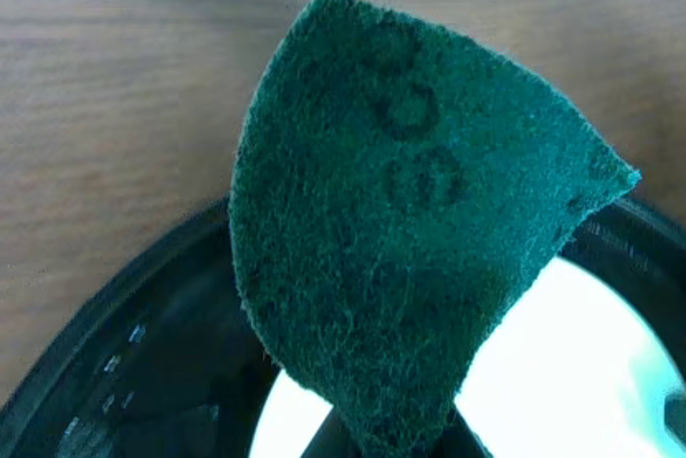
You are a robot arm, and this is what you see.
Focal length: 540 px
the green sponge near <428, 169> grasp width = 4.6cm.
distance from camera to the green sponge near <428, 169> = 7.4cm.
